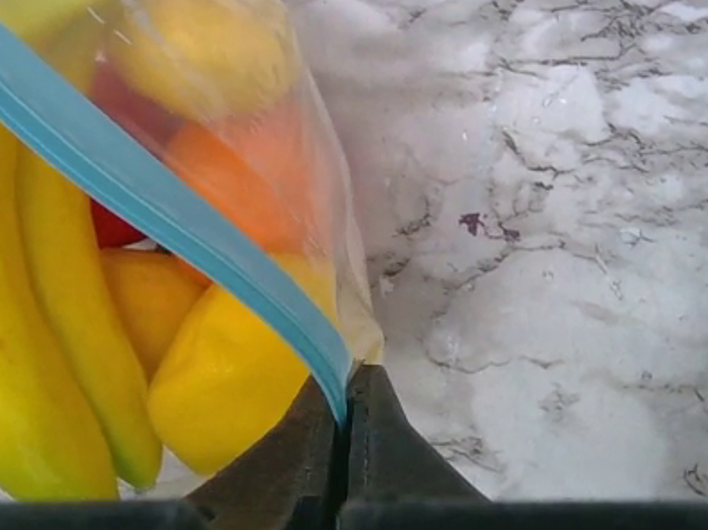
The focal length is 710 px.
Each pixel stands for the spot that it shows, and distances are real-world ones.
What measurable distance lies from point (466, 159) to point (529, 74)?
40 millimetres

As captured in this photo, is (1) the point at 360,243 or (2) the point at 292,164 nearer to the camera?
(2) the point at 292,164

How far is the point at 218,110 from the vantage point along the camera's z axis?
21.6cm

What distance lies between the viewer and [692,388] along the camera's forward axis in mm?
267

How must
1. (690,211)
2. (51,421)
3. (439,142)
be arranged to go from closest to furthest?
(51,421) < (690,211) < (439,142)

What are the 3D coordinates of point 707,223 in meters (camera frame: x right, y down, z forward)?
(0.132, -0.016, 0.258)

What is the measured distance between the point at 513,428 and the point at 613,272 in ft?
0.25

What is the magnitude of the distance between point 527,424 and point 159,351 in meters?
0.15

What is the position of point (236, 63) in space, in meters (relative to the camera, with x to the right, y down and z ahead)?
(-0.036, -0.061, 0.217)

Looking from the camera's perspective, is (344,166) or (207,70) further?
(344,166)

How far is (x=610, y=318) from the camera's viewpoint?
27.4 centimetres

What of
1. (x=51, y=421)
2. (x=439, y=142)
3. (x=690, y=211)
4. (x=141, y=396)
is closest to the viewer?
(x=51, y=421)

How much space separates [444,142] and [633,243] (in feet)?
0.28

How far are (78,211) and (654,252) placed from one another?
206mm

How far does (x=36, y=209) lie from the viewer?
0.701ft

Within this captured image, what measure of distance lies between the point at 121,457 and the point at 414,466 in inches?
6.13

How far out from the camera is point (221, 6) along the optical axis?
0.22 meters

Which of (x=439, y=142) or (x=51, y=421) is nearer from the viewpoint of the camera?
(x=51, y=421)

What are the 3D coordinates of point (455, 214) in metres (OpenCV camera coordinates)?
(0.042, -0.021, 0.289)

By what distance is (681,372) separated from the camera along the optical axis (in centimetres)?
26.7

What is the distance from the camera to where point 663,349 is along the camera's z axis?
269 mm

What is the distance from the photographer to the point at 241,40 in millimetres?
219

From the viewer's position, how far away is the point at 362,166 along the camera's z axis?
0.982ft
